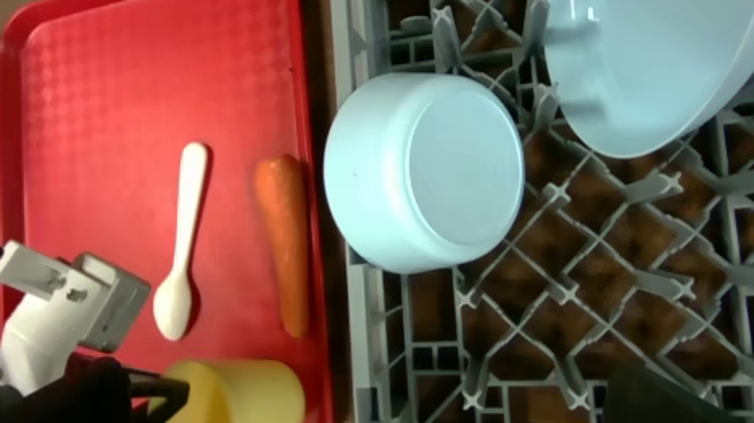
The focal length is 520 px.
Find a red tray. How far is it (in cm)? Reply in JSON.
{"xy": [150, 60], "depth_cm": 44.6}
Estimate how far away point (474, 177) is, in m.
0.275
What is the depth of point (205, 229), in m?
0.419
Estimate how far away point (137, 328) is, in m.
0.428
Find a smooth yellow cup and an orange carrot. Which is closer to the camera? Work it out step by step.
Smooth yellow cup: pixel (239, 417), depth ≈ 31.4 cm
Orange carrot: pixel (279, 187), depth ≈ 36.9 cm
Depths: 31.4 < 36.9
Answer: smooth yellow cup
